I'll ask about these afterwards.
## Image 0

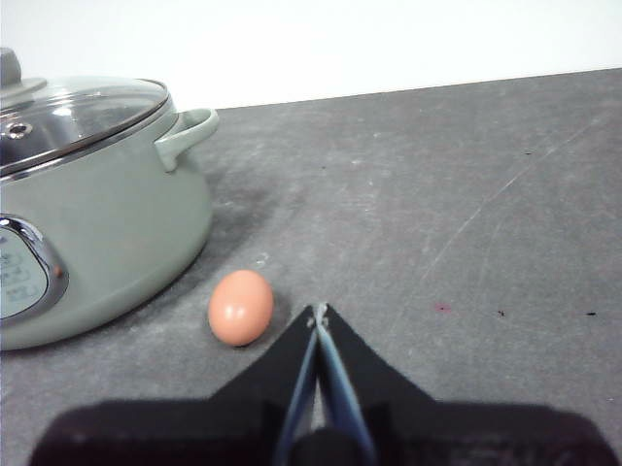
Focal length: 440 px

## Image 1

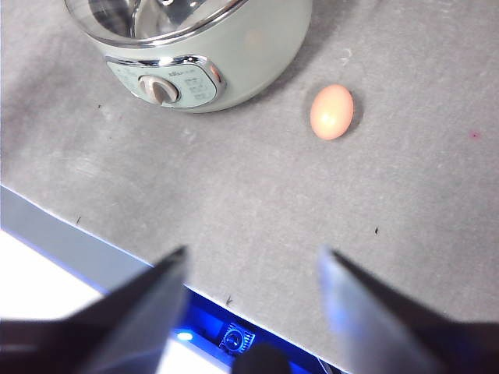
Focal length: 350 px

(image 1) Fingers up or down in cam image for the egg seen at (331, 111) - up
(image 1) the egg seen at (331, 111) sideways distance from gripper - 0.076 metres to the right
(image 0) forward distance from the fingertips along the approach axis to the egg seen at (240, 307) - 0.130 metres
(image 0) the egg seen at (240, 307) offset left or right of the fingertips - 0.050 metres to the left
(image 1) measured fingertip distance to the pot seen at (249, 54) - 0.257 metres
